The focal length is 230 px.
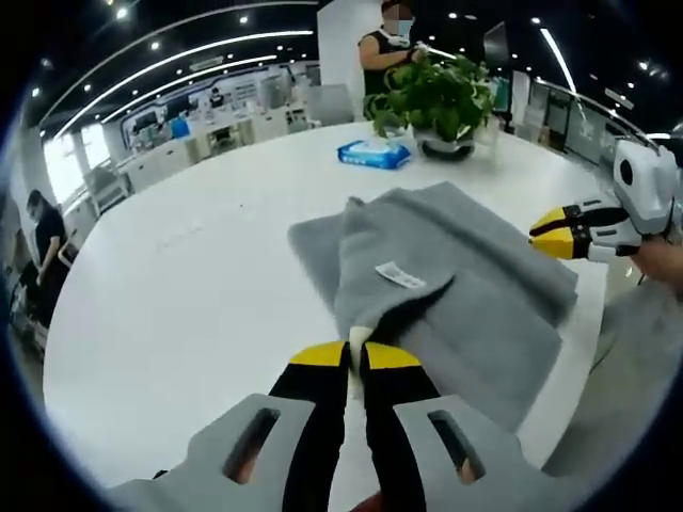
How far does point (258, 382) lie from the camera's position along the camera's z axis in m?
0.165

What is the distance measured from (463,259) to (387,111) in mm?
451

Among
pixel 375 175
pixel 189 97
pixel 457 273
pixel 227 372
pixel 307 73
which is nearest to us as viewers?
pixel 227 372

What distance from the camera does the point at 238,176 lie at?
1.792 feet

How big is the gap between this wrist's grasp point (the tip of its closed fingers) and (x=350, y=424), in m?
0.087

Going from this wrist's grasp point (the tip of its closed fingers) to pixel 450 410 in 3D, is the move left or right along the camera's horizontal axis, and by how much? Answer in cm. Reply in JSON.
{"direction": "right", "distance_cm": 3.4}

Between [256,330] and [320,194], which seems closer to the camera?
[256,330]

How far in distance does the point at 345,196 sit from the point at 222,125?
2754mm

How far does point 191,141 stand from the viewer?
6.508 feet

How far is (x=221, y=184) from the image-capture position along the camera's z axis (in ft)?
1.705

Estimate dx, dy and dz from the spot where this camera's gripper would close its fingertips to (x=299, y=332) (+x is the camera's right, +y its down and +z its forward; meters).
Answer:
(-0.048, 0.032, 0.083)

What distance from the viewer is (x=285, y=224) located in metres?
0.351

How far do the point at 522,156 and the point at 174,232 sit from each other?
119.5cm

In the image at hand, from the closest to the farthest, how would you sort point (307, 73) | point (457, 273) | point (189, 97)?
point (457, 273) → point (189, 97) → point (307, 73)

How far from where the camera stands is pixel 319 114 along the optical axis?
78.98 inches

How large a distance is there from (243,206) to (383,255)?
30.0 centimetres

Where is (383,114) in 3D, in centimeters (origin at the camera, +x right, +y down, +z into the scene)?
(8.6, -35.2, 52.0)

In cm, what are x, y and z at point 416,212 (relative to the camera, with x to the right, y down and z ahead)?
(10.4, -5.6, 34.7)

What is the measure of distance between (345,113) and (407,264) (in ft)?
7.480

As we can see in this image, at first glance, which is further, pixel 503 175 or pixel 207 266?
pixel 503 175

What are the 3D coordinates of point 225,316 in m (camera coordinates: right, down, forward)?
(-0.141, 0.077, 0.220)

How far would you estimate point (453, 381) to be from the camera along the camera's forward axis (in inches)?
5.74

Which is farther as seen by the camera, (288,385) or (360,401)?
(360,401)

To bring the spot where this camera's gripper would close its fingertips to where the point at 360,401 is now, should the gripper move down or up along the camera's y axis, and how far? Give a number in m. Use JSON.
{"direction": "down", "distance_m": 0.072}

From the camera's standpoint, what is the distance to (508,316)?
0.187 m

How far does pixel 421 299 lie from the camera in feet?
0.699

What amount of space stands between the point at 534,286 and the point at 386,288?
0.181 m
